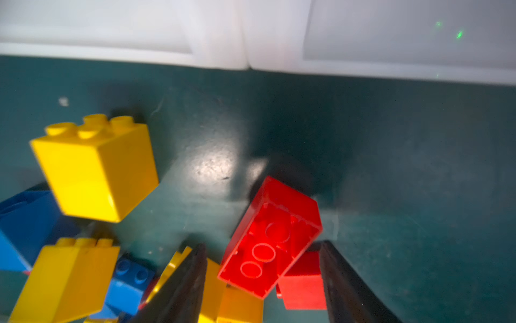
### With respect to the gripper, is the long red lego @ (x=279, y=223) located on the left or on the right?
right

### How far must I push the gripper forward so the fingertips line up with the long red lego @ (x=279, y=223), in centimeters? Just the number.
0.6

